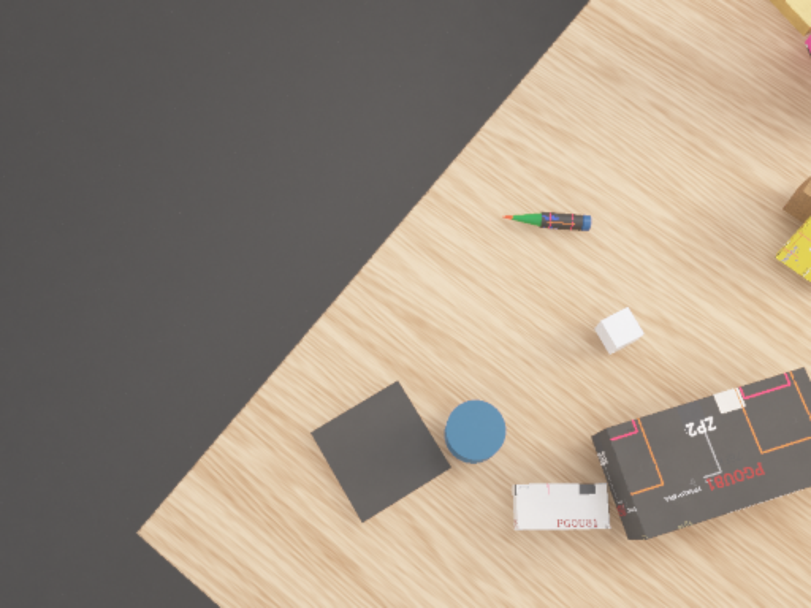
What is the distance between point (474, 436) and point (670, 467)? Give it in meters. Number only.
0.175
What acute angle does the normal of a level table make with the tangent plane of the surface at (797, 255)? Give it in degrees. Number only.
44
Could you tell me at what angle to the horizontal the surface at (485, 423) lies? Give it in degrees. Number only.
0
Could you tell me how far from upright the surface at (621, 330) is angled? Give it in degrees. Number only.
90
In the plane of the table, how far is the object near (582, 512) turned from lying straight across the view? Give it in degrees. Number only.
1
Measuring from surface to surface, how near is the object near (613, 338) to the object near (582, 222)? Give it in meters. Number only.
0.092
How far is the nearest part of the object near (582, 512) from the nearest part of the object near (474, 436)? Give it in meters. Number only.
0.033
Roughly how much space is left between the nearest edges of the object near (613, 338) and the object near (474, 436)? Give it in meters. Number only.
0.131
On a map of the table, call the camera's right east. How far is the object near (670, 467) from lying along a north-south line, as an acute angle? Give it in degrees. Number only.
73
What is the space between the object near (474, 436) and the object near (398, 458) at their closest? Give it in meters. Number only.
0.007
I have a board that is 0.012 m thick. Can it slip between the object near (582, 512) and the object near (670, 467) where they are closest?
No
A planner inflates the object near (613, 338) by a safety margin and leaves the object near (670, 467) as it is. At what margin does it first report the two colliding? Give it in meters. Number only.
0.070
